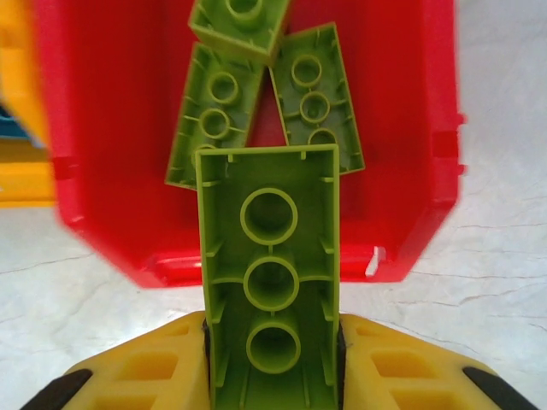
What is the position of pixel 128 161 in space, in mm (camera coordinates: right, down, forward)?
(-54, -17, 129)

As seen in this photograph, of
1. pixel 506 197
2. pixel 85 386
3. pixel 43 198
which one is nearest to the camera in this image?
pixel 85 386

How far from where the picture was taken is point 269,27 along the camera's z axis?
0.402ft

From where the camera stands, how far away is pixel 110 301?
190mm

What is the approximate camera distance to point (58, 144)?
0.328 ft

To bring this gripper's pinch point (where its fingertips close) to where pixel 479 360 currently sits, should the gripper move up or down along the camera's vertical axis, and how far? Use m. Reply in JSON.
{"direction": "down", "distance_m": 0.048}

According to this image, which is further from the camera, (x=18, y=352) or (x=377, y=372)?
(x=18, y=352)

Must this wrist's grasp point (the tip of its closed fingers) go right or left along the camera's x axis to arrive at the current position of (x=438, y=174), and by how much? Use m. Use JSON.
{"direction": "right", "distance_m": 0.046}

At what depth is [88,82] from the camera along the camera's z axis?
10.6cm

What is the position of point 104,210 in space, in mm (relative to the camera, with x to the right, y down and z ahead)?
(-56, 1, 114)

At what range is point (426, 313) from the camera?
0.178 metres

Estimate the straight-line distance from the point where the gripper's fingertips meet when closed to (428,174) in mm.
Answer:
62

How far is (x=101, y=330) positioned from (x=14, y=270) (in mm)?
61

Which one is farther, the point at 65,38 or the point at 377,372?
the point at 65,38

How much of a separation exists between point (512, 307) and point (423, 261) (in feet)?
0.174

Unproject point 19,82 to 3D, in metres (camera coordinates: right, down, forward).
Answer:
(-0.074, -0.037, 0.099)

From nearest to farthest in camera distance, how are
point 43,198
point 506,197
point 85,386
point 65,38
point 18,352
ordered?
point 85,386 < point 65,38 < point 43,198 < point 506,197 < point 18,352

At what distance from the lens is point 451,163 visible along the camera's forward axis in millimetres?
93

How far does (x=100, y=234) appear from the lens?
112 millimetres

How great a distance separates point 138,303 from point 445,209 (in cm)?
16.5

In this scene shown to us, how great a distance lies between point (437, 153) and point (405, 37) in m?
0.039

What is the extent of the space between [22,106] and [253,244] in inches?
3.33

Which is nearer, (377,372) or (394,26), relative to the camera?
(377,372)

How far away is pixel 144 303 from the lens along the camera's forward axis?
0.189 metres

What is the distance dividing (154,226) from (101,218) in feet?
0.115

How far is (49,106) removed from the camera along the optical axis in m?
0.099

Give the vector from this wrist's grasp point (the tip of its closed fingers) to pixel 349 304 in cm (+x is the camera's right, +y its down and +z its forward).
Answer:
(4.1, 1.8, 8.8)
